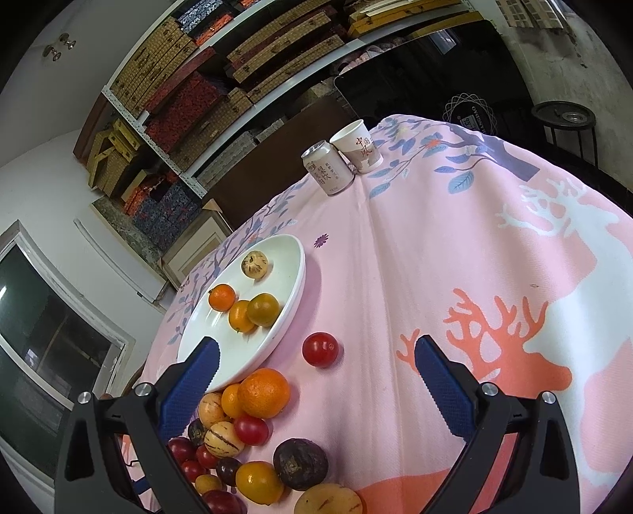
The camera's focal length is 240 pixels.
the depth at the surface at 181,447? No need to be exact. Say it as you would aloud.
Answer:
one hundred eighty-eight millimetres
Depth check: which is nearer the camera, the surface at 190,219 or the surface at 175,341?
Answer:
the surface at 175,341
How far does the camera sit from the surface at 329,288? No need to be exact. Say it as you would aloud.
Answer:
two hundred sixty-four millimetres
